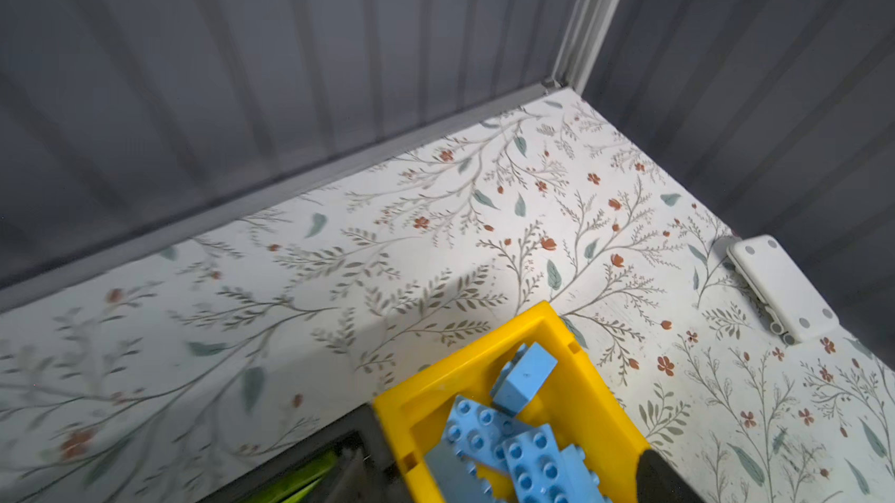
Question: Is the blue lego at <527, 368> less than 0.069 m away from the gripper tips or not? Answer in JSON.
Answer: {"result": false}

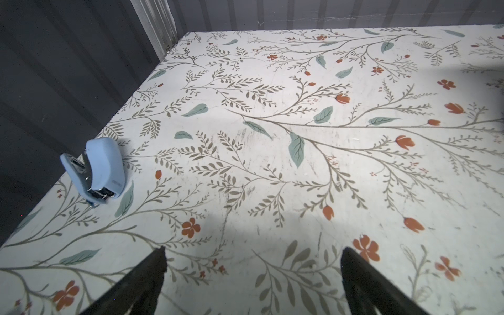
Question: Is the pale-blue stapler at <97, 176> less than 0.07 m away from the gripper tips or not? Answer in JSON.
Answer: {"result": false}

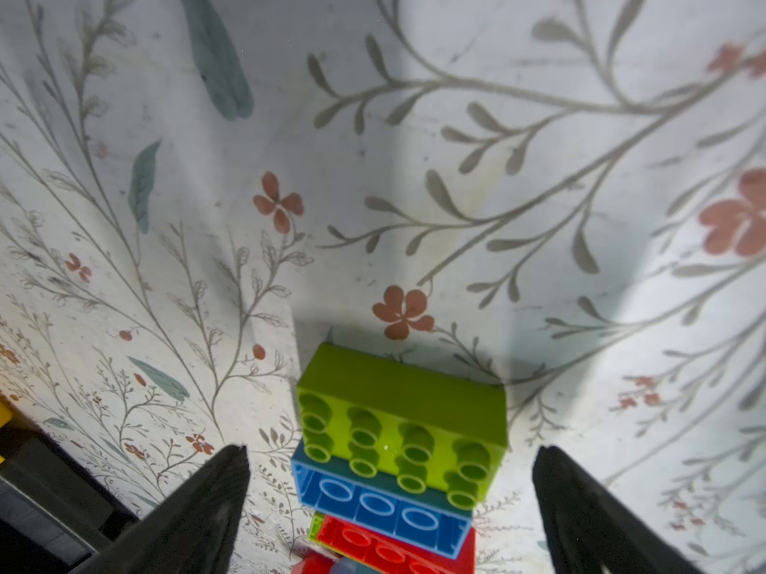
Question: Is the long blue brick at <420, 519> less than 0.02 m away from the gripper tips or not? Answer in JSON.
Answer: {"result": false}

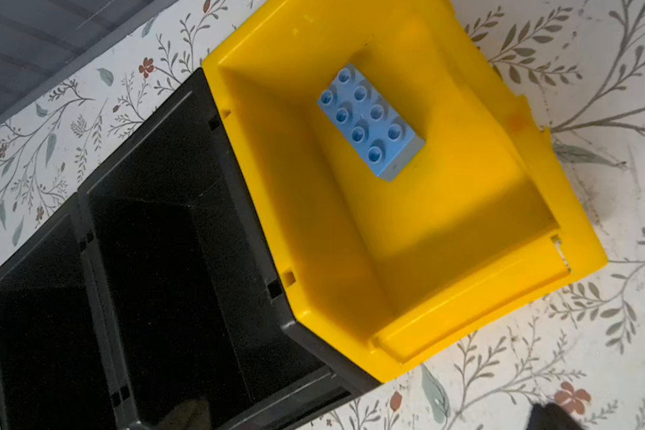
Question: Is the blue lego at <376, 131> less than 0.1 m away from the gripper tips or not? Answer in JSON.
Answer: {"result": false}

